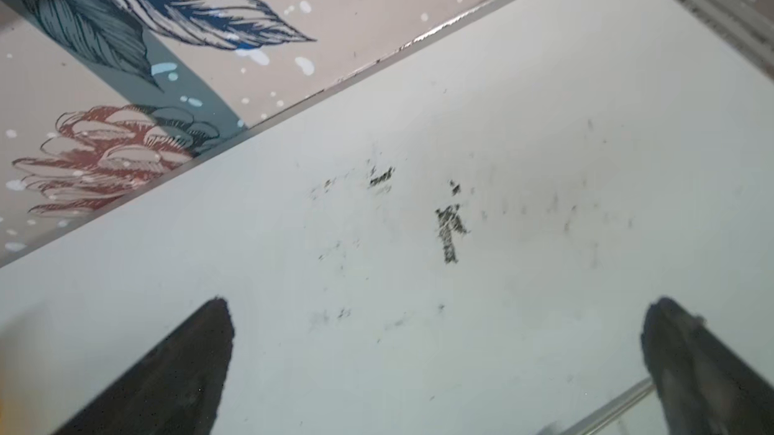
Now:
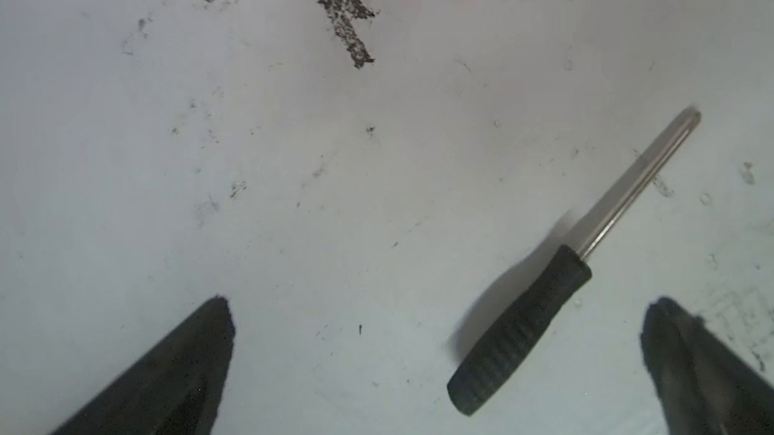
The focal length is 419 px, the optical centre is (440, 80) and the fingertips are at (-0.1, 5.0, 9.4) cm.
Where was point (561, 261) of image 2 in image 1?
out of view
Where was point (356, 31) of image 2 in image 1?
[452, 238]
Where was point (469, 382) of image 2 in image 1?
out of view
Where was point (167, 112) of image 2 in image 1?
[320, 244]
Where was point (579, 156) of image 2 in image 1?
[572, 382]
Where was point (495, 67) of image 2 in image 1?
[531, 297]
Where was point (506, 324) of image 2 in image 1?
out of view
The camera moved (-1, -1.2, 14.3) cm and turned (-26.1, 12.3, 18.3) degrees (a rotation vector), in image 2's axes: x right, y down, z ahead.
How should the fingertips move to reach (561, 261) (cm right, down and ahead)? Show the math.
Match in image 1: out of view, so can't triangulate
Depth by eye ~ 16.6 cm
Right of the camera ~ 4.8 cm
Down from the camera ~ 6.7 cm
From the fingertips = (right, down, depth) - fingertips = (4.8, 6.7, 16.6) - (-0.1, 5.0, 9.4) = (4.9, 1.7, 7.2) cm
Would the fingertips close on that exact spot? no
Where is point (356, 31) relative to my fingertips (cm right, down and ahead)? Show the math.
Match in image 1: (452, 238)
Lens distortion: small, but non-square pixels can throw off triangulation
Depth by eye ~ 22.1 cm
Right of the camera ~ -4.4 cm
Down from the camera ~ -2.4 cm
From the fingertips = (right, down, depth) - fingertips = (-4.4, -2.4, 22.1) - (-0.1, 5.0, 9.4) = (-4.3, -7.4, 12.7) cm
Would the fingertips close on that exact spot? no
